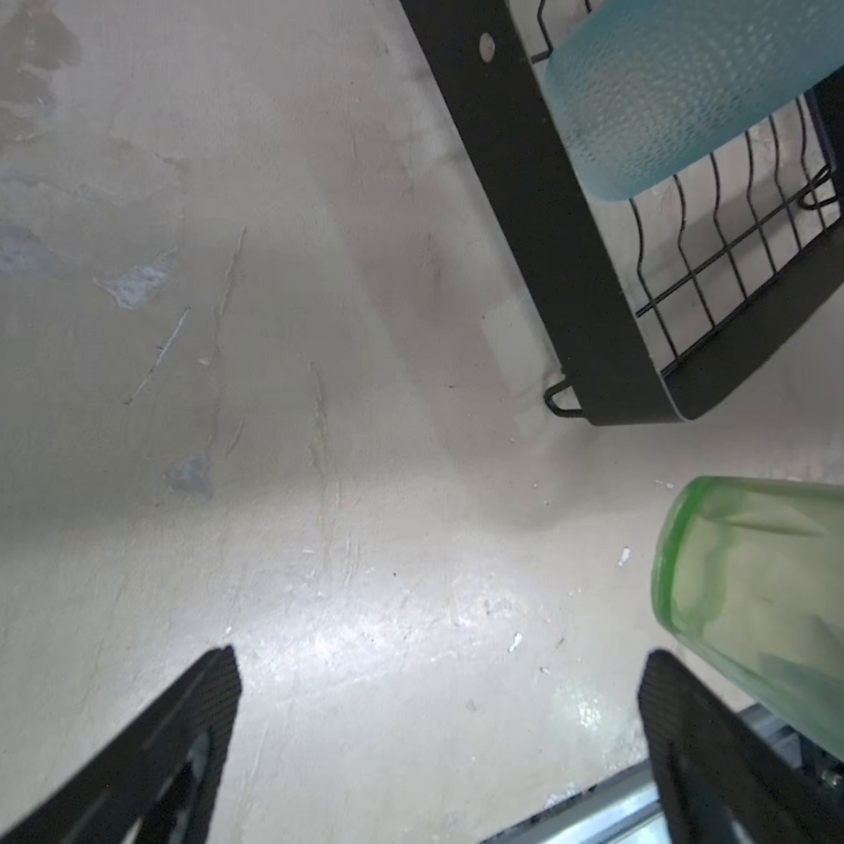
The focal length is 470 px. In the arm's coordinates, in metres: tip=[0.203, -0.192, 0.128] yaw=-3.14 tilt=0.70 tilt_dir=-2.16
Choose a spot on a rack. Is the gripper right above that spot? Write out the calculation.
Rack: at (662, 332)
Spot straight below the gripper: (324, 563)
Offset right in the picture ≈ 0.197 m
Offset up in the picture ≈ 0.112 m
Picture right, in the arm's axes = (cos(yaw), sin(yaw)) = (cos(-3.14), sin(-3.14)) = (-1.000, -0.002)
Picture up, in the arm's axes = (-sin(yaw), cos(yaw)) = (0.002, -1.000)
Move = offset right × picture right + offset up × picture up = 0.197 × (-1.000, -0.002) + 0.112 × (0.002, -1.000) = (-0.197, -0.112) m
New position = tip + move = (0.203, -0.192) + (-0.197, -0.112) = (0.006, -0.304) m
Length of the move = √((-0.197)² + (-0.112)²) = 0.227 m
Lined up (within 0.02 m)? 0.227 ≥ 0.02, so no
